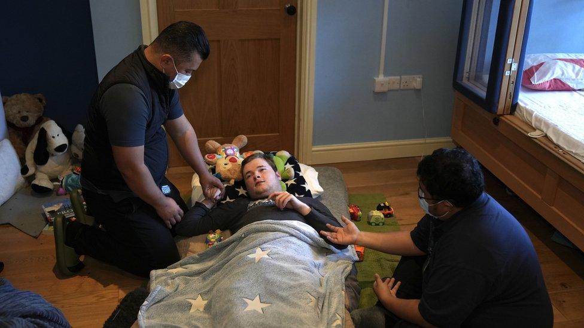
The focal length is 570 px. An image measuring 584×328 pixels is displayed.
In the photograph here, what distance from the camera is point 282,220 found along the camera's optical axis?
2.27 metres

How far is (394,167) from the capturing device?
3609 millimetres

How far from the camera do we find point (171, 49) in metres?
2.13

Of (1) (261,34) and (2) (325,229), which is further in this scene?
(1) (261,34)

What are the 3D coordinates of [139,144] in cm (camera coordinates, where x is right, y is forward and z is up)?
(-58, 215, 7)

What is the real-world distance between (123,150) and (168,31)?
0.47m

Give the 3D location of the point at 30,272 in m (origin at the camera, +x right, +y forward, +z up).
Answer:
(-1.17, 2.54, -0.49)

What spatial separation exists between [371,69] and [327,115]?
39cm

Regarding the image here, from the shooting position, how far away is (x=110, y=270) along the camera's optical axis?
2.56 m

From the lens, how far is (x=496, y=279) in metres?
1.67

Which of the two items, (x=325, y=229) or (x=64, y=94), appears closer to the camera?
(x=325, y=229)

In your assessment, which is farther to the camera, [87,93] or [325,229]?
[87,93]

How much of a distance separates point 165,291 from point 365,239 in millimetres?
763

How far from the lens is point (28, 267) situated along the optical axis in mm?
2574

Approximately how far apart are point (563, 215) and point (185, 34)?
5.97ft

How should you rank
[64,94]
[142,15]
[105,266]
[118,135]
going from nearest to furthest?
[118,135]
[105,266]
[142,15]
[64,94]

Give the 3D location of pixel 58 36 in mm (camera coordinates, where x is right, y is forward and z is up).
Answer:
(-1429, 3498, 785)

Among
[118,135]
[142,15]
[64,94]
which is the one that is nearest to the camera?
[118,135]

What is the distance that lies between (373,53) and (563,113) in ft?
3.68

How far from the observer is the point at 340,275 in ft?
6.97

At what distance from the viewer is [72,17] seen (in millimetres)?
3473

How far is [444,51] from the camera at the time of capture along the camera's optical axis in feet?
11.5

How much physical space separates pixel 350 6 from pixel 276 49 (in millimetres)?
494
